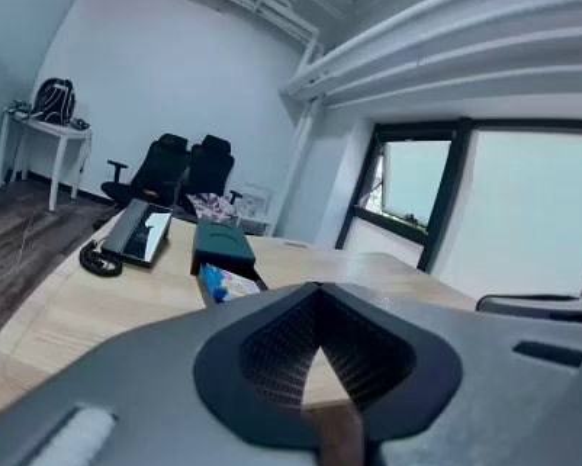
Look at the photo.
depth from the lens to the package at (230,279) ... 0.5 meters
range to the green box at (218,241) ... 0.6 meters
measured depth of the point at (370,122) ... 1.8 meters
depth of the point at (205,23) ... 1.8 meters
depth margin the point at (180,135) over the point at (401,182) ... 0.4 meters
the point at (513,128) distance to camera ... 0.8 meters
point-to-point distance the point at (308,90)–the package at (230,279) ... 2.3 meters
